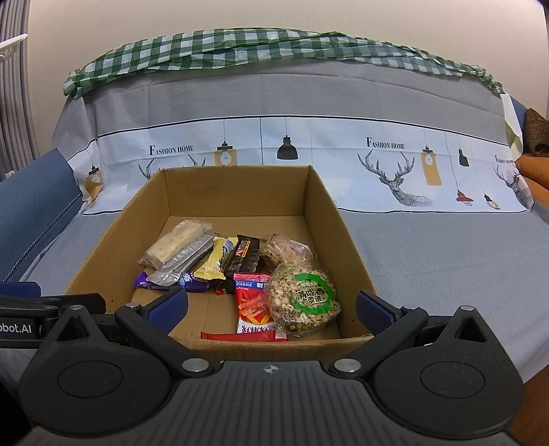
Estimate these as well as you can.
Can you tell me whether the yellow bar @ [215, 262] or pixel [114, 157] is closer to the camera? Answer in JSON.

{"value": "yellow bar @ [215, 262]"}

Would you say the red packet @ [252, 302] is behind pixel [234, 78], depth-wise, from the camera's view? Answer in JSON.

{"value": false}

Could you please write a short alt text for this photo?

An open cardboard box of packaged snacks sits on a cloth-covered seat, with black gripper fingers in front.

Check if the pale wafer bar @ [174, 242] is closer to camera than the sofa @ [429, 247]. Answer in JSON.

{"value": true}

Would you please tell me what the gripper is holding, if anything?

The gripper does not appear to be holding anything.

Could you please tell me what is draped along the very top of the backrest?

A green and white checked cloth

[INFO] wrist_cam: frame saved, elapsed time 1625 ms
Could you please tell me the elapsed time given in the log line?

The elapsed time given in the log line is 1625 ms.

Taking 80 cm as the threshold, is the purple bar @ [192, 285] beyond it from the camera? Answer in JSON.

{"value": false}

